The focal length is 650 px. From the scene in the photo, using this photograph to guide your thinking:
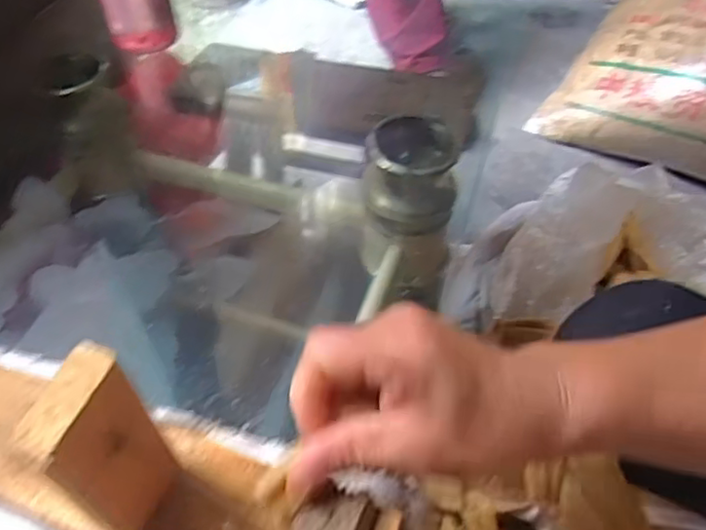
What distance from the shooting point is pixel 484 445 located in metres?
0.284

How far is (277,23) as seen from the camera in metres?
1.717

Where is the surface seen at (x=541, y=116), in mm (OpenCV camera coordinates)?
(354, -284, 1220)

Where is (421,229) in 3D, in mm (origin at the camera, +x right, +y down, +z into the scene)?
(55, -31, 539)

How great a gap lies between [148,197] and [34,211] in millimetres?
166

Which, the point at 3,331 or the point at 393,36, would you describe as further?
the point at 393,36

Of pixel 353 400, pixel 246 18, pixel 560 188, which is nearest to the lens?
pixel 353 400

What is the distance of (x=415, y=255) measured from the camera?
558mm

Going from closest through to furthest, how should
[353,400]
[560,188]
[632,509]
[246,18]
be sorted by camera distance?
[353,400] < [632,509] < [560,188] < [246,18]

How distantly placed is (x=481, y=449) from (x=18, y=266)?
321mm

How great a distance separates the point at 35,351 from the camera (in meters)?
0.381

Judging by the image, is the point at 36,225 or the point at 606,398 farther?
the point at 36,225

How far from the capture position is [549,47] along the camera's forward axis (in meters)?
1.422

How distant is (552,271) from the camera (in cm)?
79.3

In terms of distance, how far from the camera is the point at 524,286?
78.7cm

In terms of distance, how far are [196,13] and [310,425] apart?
1.562 m

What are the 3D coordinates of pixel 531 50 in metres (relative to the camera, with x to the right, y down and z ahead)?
(0.390, -0.476, 1.404)

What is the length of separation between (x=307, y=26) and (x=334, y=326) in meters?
1.618

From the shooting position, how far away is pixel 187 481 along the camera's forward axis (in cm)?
31.4

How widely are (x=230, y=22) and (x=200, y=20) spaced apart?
82 millimetres

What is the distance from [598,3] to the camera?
1.560m

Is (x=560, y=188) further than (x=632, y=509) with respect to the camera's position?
Yes

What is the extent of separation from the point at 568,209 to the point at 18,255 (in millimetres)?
634
